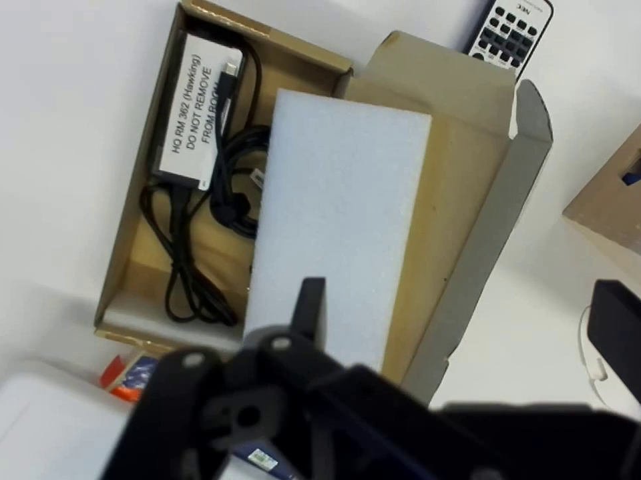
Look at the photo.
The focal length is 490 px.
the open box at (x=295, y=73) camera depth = 39.5 cm
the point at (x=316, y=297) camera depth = 14.3 cm
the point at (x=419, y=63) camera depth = 33.0 cm
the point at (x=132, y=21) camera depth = 37.7 cm
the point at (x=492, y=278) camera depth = 46.6 cm
